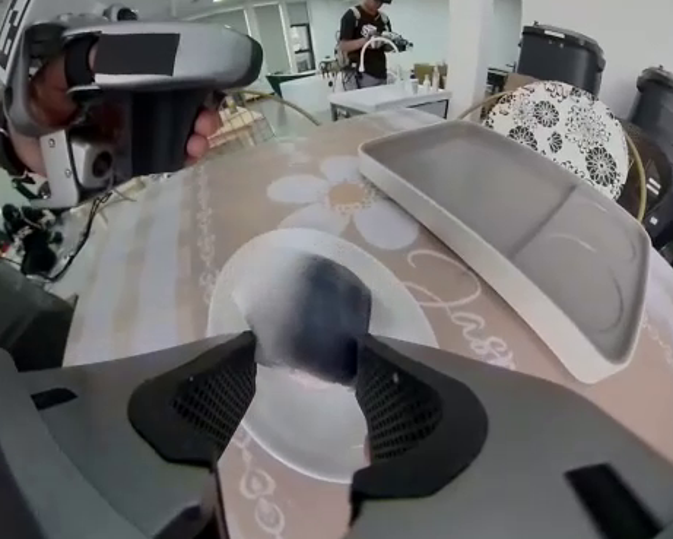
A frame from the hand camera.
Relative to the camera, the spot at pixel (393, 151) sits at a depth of 0.26 m.
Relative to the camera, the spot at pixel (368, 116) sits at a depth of 0.38 m.
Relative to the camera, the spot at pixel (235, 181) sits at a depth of 0.26 m.
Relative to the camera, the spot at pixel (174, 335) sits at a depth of 0.14 m.
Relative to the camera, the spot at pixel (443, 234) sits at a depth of 0.17 m.
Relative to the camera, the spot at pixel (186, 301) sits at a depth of 0.16 m.
